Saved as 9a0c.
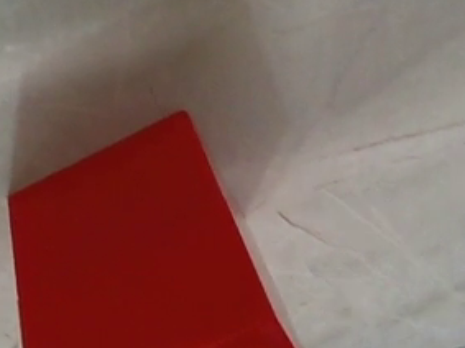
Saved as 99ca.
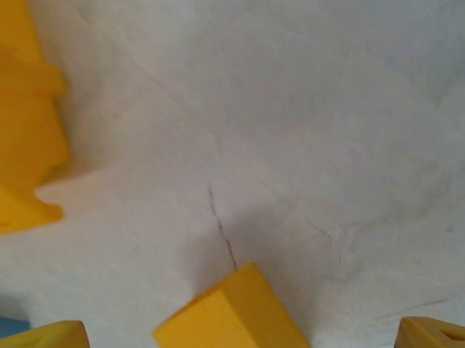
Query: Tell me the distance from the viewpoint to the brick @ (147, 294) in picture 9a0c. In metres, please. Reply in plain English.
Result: The z-distance from the camera to the brick @ (147, 294) in picture 9a0c is 0.080 m.
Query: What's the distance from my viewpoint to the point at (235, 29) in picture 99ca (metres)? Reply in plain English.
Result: The distance between the lens and the point at (235, 29) in picture 99ca is 0.144 m.
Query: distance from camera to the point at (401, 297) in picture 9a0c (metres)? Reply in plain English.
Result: From the look of it, the point at (401, 297) in picture 9a0c is 0.161 m from the camera.
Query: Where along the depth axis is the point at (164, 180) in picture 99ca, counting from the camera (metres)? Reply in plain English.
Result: The point at (164, 180) in picture 99ca is at a depth of 0.159 m.
